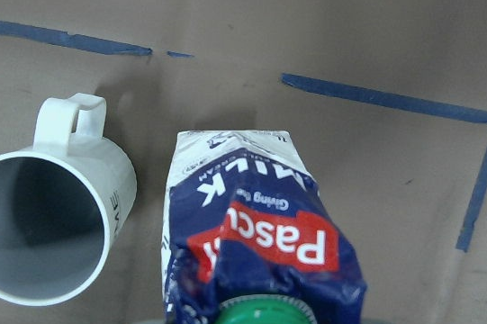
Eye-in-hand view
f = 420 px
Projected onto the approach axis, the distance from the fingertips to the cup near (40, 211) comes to 5 in.
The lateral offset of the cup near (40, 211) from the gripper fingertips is 6 in to the left.
